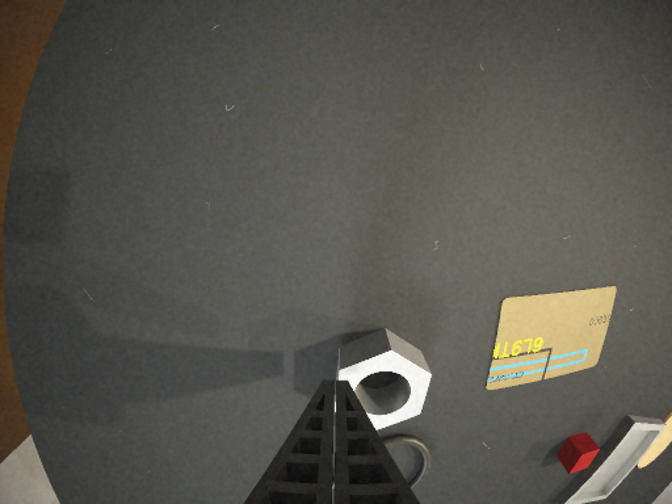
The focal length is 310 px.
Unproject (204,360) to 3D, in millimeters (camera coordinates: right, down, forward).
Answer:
(-67, 55, 143)

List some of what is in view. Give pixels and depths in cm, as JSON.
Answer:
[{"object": "block", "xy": [578, 452], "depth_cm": 14.0}, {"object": "card", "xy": [549, 335], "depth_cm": 13.7}, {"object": "nut", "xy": [385, 357], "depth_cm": 11.7}, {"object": "tray", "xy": [614, 462], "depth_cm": 16.6}]

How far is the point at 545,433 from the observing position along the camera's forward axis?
15.4 cm

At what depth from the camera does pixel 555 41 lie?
10.5 centimetres

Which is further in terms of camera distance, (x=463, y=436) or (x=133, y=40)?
(x=463, y=436)

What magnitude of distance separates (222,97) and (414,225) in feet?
0.32

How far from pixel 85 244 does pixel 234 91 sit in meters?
0.11

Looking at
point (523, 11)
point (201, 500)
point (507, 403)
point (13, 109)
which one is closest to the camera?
point (523, 11)

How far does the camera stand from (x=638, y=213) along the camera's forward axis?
122mm

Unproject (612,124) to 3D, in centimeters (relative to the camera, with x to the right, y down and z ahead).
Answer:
(14.9, -6.9, 11.2)

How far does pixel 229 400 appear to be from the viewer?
0.15 metres

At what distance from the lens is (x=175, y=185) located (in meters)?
0.12

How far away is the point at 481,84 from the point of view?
11.3 centimetres

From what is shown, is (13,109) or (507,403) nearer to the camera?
(507,403)

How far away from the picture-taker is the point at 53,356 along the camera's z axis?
149mm

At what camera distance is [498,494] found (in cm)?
16.8

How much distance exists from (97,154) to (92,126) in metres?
0.02

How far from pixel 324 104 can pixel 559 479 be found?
12.85 inches
